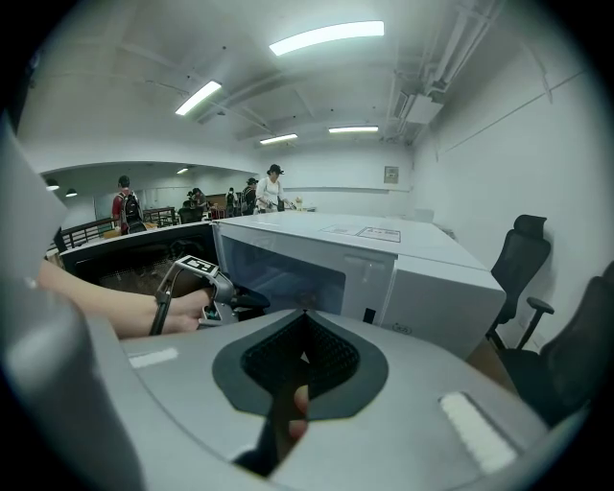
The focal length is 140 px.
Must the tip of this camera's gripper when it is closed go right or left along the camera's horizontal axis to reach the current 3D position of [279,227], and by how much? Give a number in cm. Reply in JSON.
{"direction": "left", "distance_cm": 3.4}

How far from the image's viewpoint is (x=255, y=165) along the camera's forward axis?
5404 mm

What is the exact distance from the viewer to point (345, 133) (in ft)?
12.969

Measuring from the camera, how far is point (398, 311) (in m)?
0.093

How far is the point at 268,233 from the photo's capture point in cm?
19.5

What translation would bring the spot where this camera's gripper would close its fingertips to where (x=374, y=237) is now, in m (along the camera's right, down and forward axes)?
(0.082, -0.058, 0.049)

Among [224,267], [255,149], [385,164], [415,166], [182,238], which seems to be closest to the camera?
[182,238]

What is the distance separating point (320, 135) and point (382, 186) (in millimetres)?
2688

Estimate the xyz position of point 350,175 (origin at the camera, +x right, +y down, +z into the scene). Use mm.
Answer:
(1475, -2297, 4656)

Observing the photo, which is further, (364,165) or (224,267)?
(364,165)

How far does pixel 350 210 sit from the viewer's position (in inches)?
198.41

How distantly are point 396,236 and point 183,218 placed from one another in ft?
11.344

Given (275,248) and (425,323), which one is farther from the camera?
(275,248)

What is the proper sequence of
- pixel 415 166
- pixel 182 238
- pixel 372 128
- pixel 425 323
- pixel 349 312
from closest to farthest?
pixel 425 323 → pixel 349 312 → pixel 182 238 → pixel 372 128 → pixel 415 166

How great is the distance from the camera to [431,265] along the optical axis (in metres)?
0.087

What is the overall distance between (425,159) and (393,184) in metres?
1.451

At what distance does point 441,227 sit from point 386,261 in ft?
9.731

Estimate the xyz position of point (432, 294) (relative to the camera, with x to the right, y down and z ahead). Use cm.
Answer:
(8.5, 3.6, 7.8)

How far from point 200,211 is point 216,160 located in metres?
2.350

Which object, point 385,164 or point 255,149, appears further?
point 255,149

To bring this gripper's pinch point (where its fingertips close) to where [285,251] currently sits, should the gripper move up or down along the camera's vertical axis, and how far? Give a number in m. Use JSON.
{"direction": "up", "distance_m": 0.040}

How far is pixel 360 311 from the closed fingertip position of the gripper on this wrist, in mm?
75

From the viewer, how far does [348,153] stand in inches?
174.96

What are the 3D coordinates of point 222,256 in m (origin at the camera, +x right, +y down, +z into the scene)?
(-0.201, 0.035, 0.311)

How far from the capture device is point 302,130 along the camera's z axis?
13.156 ft

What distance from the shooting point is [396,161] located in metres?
4.012

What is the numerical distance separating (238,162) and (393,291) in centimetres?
603.8
